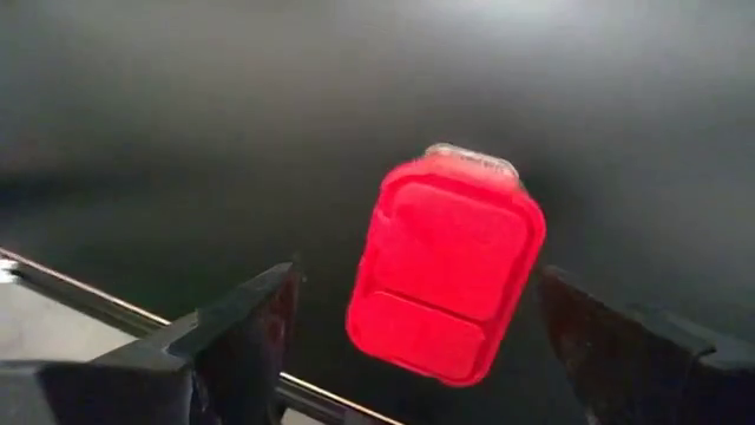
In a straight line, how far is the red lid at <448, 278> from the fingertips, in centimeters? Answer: 1.1 cm
